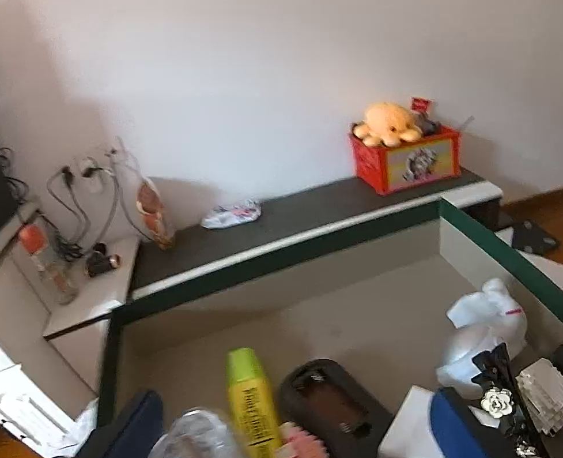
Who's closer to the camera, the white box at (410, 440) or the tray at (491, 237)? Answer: white box
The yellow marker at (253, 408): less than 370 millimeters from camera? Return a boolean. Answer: True
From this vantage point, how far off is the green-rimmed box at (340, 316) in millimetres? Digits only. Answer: 255
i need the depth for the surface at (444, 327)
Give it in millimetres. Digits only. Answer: 222
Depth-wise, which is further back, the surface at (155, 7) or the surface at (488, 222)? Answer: surface at (488, 222)
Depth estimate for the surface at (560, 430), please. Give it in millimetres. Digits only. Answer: 129
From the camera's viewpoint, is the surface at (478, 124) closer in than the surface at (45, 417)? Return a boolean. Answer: False
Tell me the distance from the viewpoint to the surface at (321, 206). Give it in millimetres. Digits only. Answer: 1089
